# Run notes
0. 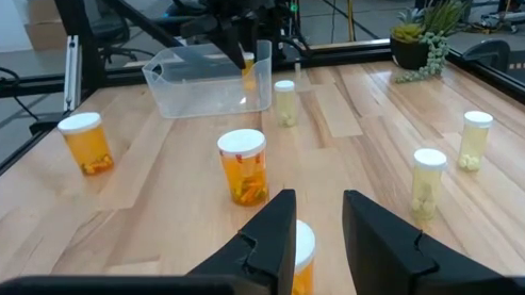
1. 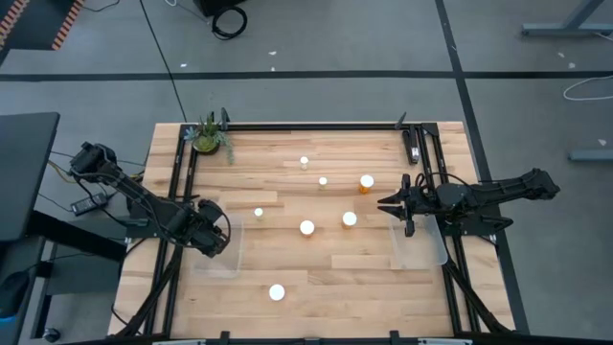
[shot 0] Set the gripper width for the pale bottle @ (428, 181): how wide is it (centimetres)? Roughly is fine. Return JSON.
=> {"result_cm": 2}
